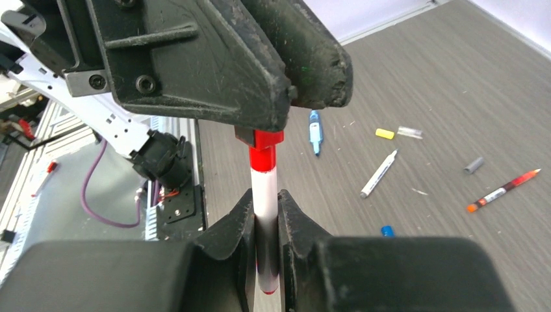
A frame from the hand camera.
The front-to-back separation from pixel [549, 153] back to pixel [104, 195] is 24.8 centimeters.
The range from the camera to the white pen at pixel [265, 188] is 10.8 centimeters.
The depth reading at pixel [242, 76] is 6.7 centimeters.
